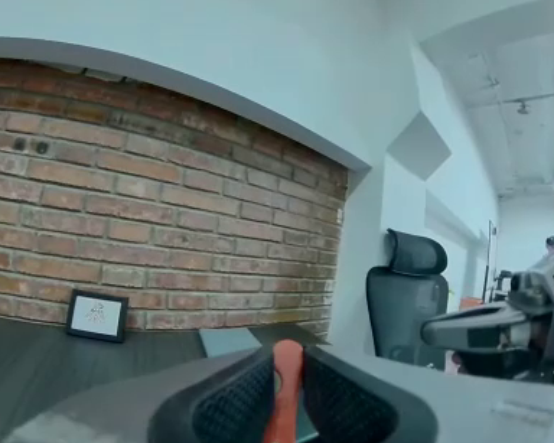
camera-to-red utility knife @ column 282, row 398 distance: 9.1 cm
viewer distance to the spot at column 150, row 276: 52.0 cm
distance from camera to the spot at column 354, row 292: 79.9 cm
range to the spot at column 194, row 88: 51.7 cm
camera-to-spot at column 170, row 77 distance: 47.0 cm
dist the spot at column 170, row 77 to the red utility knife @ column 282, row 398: 65.5 cm
